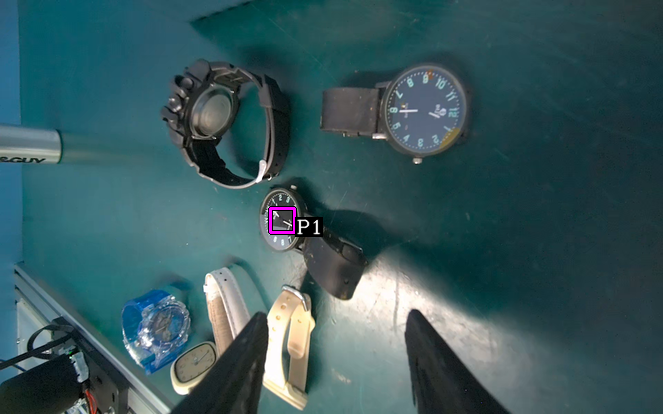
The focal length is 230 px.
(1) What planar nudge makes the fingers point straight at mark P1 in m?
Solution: 0.032 meters to the left / 0.008 meters up
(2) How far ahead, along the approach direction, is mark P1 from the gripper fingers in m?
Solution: 0.067 meters
